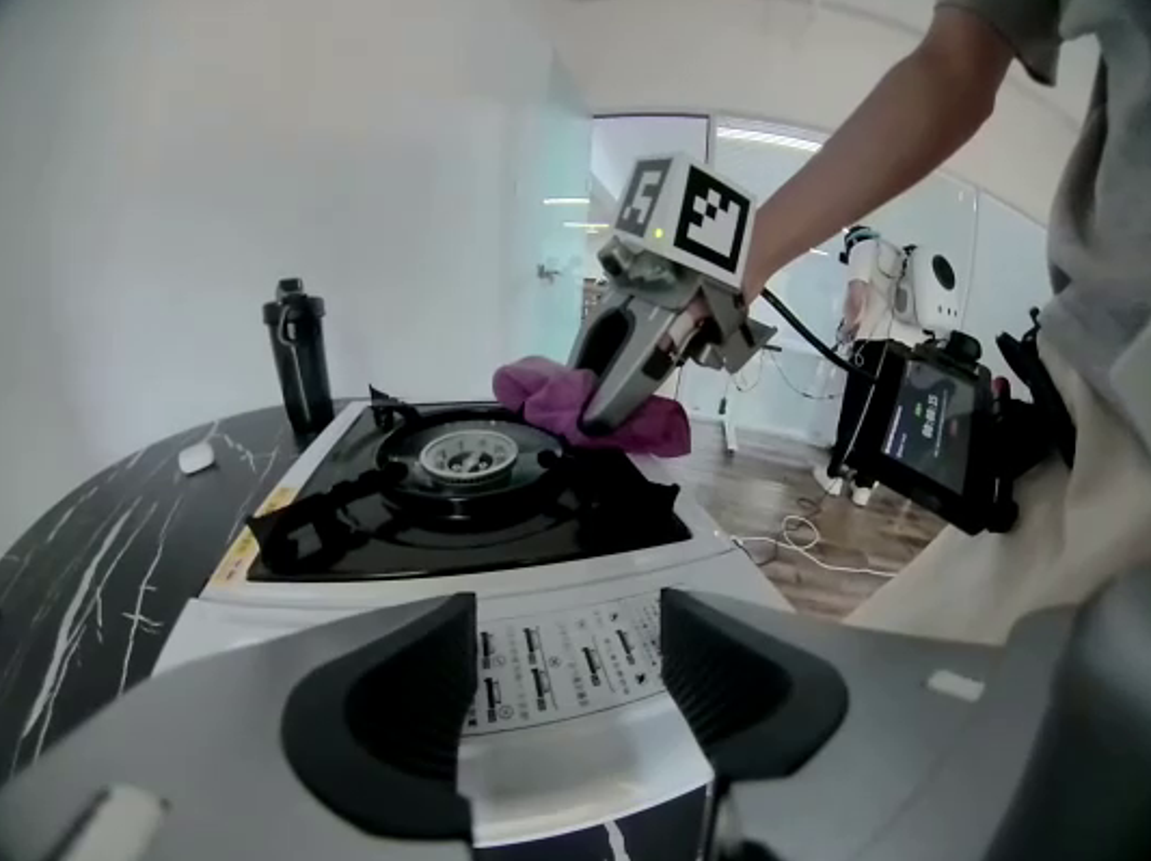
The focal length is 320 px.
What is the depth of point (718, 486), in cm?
180.5
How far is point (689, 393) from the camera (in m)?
2.60
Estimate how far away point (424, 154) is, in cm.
92.0
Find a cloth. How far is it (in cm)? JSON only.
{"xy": [558, 402], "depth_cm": 24.1}
